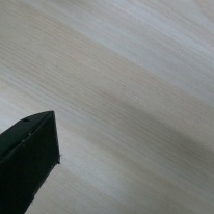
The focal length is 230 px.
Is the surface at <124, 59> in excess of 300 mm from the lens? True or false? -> false
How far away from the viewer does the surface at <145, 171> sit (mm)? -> 141 mm
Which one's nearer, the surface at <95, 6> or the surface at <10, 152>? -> the surface at <10, 152>
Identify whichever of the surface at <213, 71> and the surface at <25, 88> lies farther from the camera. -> the surface at <25, 88>
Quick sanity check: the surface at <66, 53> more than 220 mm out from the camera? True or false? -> false
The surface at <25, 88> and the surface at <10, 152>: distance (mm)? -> 100 mm
